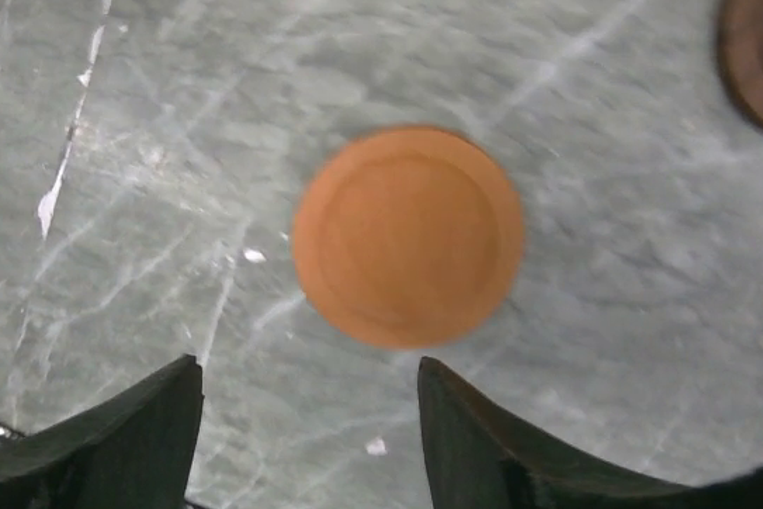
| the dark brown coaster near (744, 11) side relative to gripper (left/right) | Right |
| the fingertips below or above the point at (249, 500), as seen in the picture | Above |
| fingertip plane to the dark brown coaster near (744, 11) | 11 cm |
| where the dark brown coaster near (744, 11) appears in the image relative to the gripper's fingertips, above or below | Above |
